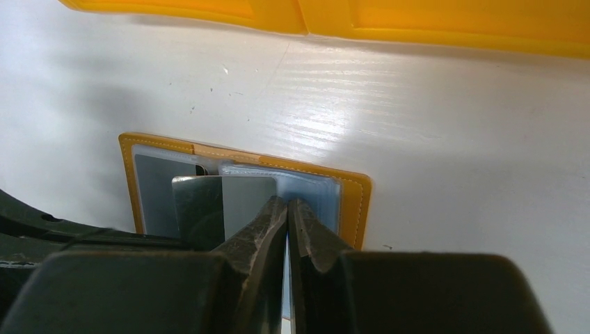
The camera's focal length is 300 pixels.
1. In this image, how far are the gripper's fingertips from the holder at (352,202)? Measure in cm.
3.2 centimeters
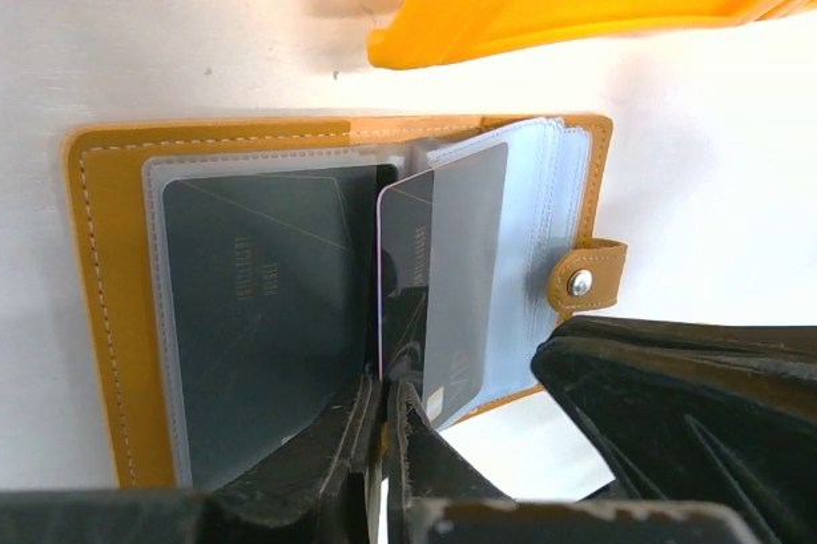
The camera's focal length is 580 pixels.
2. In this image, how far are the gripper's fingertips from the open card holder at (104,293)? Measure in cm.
6.9 centimeters
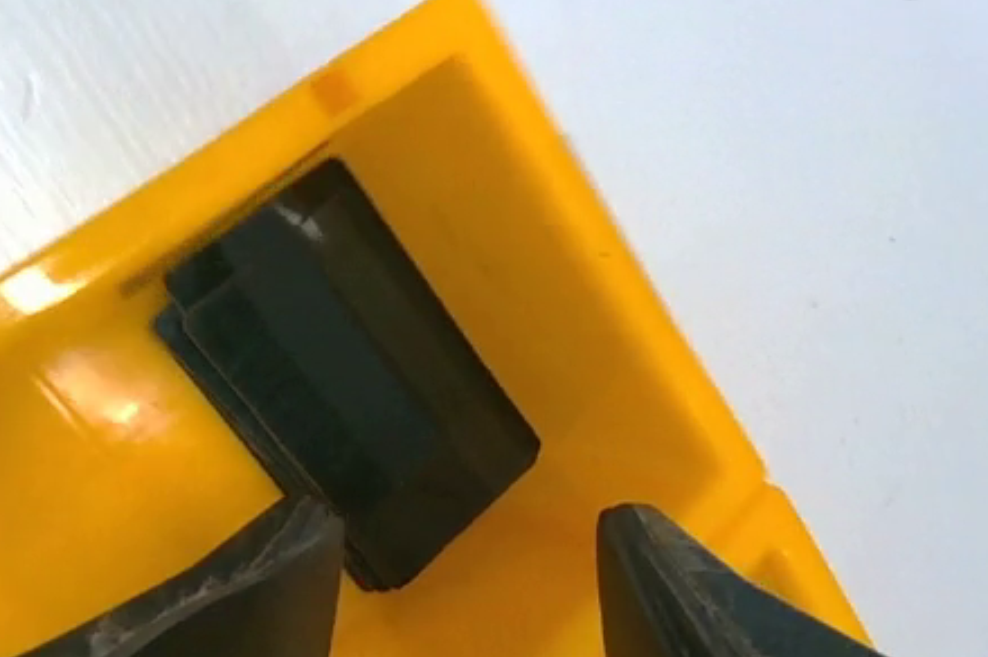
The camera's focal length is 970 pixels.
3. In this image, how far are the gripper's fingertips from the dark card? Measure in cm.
9.3 centimeters
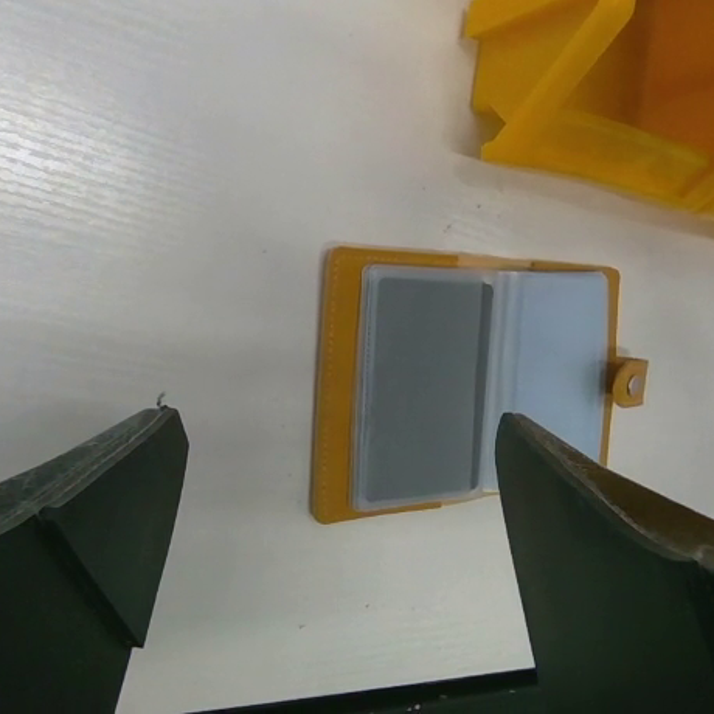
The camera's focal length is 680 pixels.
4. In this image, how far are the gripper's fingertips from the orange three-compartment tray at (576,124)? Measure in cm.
15.2 centimeters
